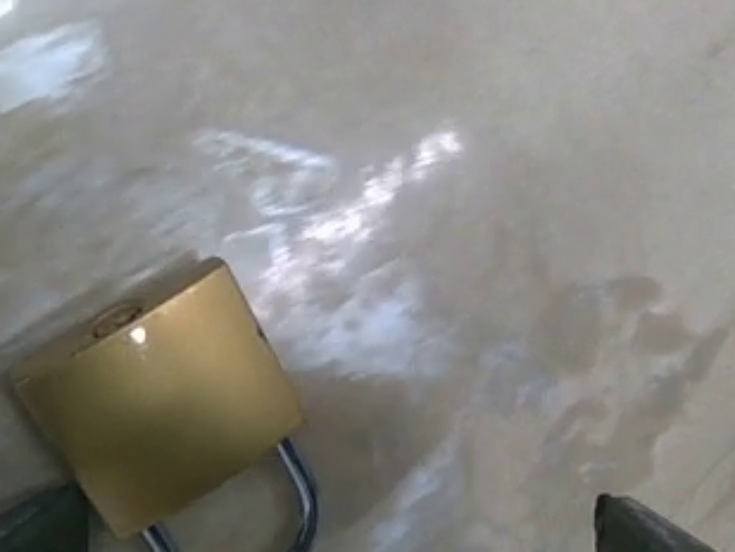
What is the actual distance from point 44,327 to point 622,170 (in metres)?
0.12

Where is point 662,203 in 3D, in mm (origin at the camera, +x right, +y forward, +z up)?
(62, 196, 15)

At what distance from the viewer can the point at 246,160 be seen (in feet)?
0.51

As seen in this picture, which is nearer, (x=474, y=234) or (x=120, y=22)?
(x=120, y=22)

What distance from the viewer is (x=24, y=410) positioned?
14.5 centimetres

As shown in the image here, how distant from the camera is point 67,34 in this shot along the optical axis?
142 mm

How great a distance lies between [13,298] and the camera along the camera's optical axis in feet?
0.47

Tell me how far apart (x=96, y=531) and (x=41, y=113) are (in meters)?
0.07

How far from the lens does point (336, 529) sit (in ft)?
0.56

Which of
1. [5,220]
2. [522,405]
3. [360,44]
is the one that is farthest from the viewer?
[522,405]

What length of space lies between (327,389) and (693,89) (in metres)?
0.10

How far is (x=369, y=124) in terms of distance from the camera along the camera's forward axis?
0.541 feet

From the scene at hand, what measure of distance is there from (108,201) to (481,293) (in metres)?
0.07

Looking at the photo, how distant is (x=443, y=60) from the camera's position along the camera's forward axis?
0.556 feet

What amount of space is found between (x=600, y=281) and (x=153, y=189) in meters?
0.09

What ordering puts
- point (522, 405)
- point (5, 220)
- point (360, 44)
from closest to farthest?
point (5, 220) < point (360, 44) < point (522, 405)

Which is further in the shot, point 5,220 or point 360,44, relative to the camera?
point 360,44

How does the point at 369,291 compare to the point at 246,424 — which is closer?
the point at 246,424

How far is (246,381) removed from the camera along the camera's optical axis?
146 millimetres

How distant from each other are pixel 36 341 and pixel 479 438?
0.282 feet

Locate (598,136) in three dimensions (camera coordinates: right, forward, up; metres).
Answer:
(0.046, 0.186, 0.027)

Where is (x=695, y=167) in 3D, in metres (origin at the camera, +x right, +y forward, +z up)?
(0.070, 0.198, 0.023)

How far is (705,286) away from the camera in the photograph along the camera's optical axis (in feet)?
0.67
